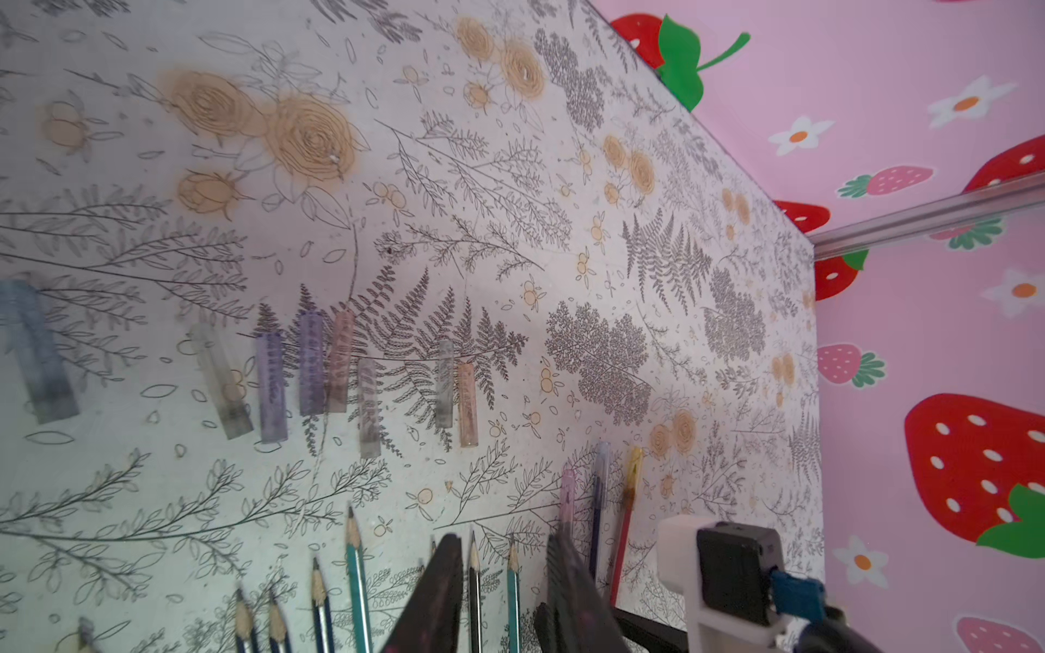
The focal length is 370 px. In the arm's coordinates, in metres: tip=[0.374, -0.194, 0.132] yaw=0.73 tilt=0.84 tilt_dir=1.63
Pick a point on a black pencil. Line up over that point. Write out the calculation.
Black pencil: pixel (321, 604)
Going straight down, the gripper lands at: (379, 473)
Error right in the picture ≈ -0.025 m
Error up in the picture ≈ -0.052 m
Picture right, in the arm's axes = (cos(yaw), sin(yaw)) = (cos(0.73), sin(0.73)) = (0.745, 0.667)
Picture up, in the arm's axes = (-sin(yaw), cos(yaw)) = (-0.667, 0.745)
Move = error right × picture right + error up × picture up = -0.025 × (0.745, 0.667) + (-0.052) × (-0.667, 0.745) = (0.016, -0.055) m
New position = tip + move = (0.374, -0.194) + (0.016, -0.055) = (0.390, -0.249) m
Length of the move = √(0.016² + (-0.055)²) = 0.057 m
Lined up before the move (within 0.02 m)? 0.057 ≥ 0.02, so no
